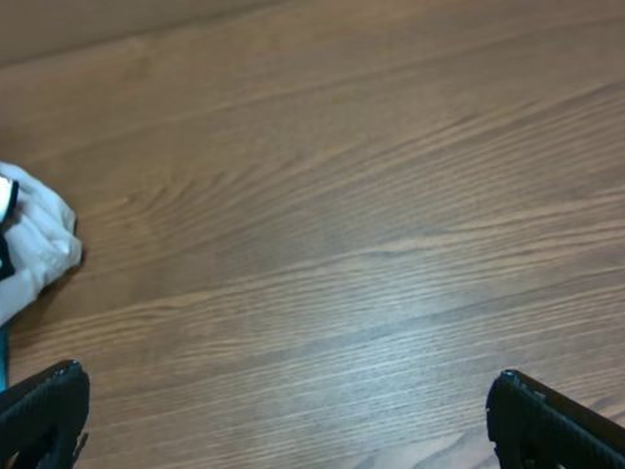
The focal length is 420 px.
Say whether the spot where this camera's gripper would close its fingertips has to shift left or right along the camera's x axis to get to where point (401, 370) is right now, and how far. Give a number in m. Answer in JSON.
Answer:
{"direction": "right", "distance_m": 0.076}

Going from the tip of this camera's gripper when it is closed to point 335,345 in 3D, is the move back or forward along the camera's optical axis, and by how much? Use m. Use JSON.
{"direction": "forward", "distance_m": 0.255}

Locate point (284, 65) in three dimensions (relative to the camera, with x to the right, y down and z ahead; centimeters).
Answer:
(-3.4, -20.1, 50.2)

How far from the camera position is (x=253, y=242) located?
1.301 ft

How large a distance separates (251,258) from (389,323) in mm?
135

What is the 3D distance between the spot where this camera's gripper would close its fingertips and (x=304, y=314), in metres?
0.270

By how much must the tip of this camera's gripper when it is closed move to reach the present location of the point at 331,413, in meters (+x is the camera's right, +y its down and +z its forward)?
(0.020, 0.104, 0.231)

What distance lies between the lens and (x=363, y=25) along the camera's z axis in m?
0.529

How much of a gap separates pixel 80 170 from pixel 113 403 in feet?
0.829

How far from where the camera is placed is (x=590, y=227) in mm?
388

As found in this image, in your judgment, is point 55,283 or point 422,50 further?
point 422,50

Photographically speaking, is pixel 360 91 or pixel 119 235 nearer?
pixel 119 235

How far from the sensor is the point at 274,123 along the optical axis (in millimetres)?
463

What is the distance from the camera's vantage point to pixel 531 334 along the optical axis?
0.347 meters

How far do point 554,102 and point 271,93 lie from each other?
0.304 metres

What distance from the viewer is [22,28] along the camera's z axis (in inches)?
19.73

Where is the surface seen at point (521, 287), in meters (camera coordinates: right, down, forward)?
(0.176, 0.045, 0.366)

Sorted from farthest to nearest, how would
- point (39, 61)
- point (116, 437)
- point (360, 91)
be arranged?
point (39, 61)
point (360, 91)
point (116, 437)

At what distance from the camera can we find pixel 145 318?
0.367 metres

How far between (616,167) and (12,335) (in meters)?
0.584

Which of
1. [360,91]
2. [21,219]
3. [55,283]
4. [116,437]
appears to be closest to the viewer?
[116,437]

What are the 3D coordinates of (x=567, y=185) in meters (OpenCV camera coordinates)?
(0.240, -0.046, 0.409)

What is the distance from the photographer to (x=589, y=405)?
0.322 meters

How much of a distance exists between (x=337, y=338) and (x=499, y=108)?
0.299 m

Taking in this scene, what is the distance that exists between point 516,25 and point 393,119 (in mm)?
208

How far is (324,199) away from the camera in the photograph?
1.359 feet

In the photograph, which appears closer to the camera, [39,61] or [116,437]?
[116,437]
